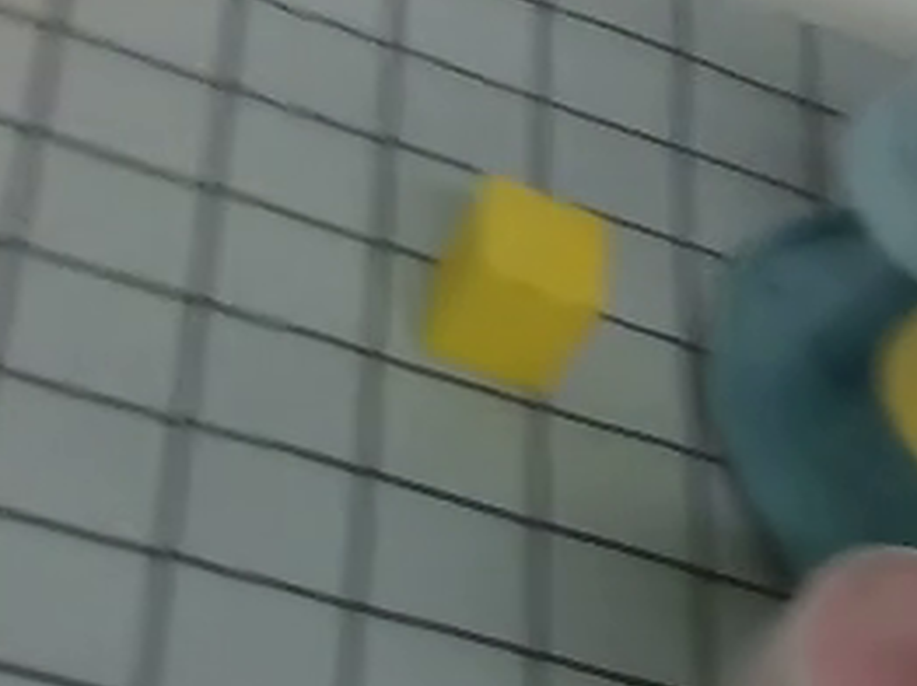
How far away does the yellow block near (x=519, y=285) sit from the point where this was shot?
Roughly 59.6 cm

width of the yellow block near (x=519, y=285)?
Roughly 4.6 cm

